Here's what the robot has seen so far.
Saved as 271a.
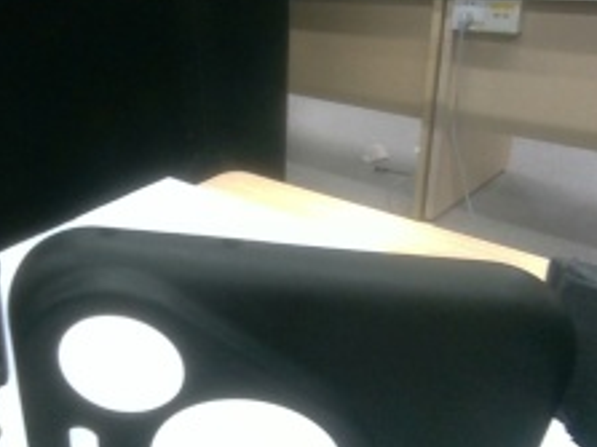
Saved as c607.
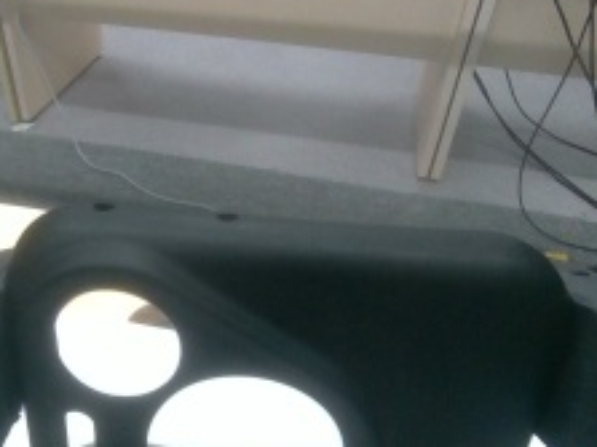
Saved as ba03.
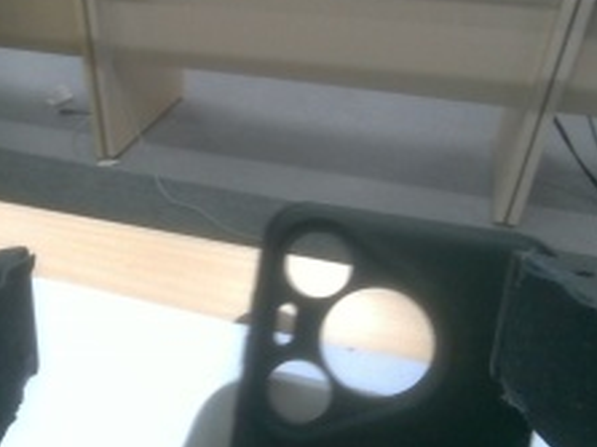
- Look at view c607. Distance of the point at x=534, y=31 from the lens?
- 140 centimeters
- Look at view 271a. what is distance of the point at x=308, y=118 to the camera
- 273 centimeters
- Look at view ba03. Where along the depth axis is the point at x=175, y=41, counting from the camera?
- 155 centimeters
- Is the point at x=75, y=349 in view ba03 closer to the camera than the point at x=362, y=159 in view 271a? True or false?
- True
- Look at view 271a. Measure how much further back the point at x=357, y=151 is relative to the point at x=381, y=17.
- 71 centimeters
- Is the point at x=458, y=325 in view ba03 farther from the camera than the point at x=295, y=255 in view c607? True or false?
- True
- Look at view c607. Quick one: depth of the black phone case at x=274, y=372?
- 8 centimeters
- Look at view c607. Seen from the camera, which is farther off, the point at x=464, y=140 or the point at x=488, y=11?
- The point at x=464, y=140
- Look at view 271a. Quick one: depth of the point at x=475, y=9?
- 155 centimeters
